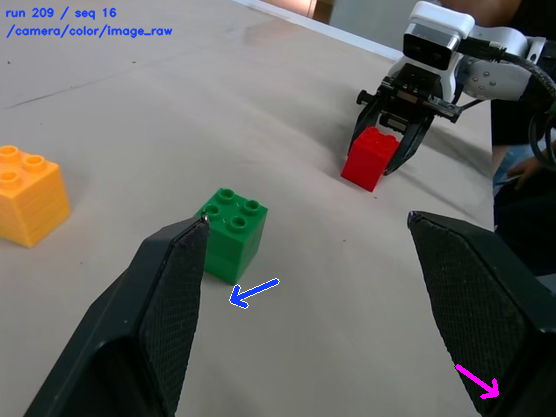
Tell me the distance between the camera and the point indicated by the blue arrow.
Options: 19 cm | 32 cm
19 cm
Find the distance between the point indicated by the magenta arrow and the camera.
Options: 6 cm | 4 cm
6 cm
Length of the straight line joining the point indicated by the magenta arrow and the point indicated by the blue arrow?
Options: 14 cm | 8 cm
14 cm
